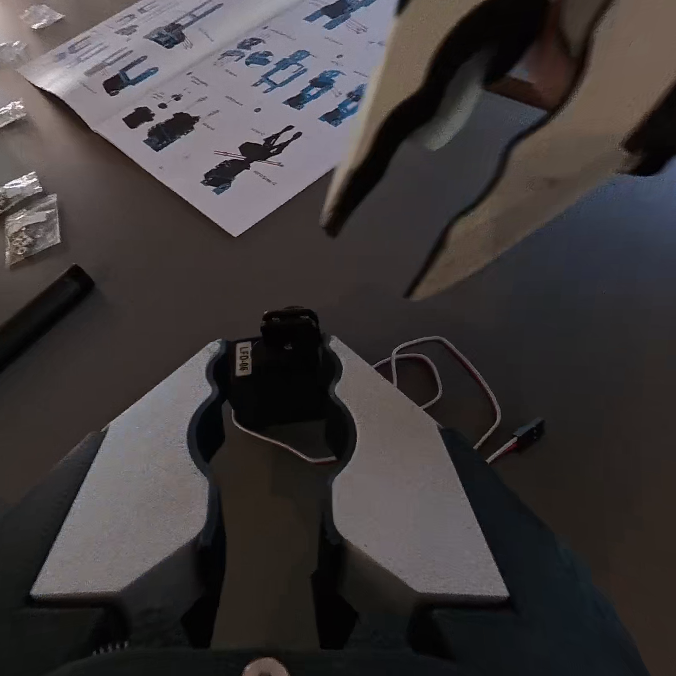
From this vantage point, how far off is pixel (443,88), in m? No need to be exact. ~0.16m.
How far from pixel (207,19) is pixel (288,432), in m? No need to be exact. ~0.42m.
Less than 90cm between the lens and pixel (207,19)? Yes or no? Yes.
